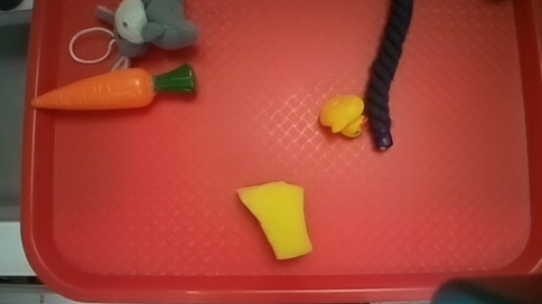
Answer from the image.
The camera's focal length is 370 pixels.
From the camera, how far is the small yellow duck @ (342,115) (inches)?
Approximately 11.0 inches.

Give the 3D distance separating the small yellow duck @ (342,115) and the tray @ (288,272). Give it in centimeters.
About 12.6 centimeters.

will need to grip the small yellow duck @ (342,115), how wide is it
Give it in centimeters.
Somewhere near 3.4 centimeters.

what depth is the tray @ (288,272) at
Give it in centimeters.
Somewhere near 28.1 centimeters.

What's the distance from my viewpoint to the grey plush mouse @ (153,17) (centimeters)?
Roughly 27.6 centimeters from the viewpoint.

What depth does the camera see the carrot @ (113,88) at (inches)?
The camera is 10.7 inches from the carrot @ (113,88).

